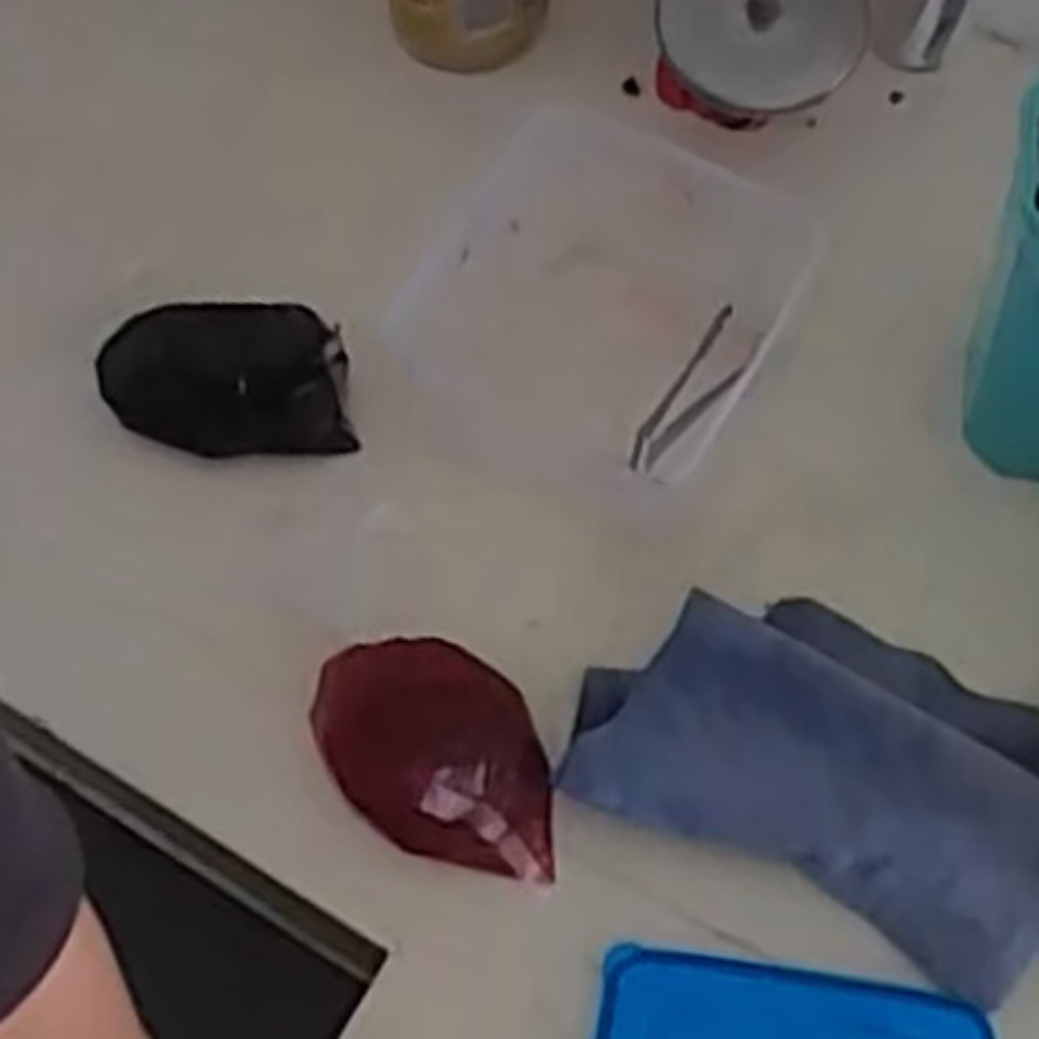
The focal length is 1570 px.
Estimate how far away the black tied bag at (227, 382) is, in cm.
68.5
